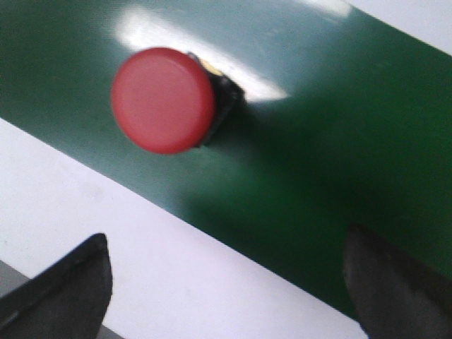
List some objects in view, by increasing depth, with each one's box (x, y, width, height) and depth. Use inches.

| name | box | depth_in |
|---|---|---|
| red push button | [111, 48, 104, 106] | 4.6 |
| dark green board | [0, 0, 452, 314] | 7.4 |

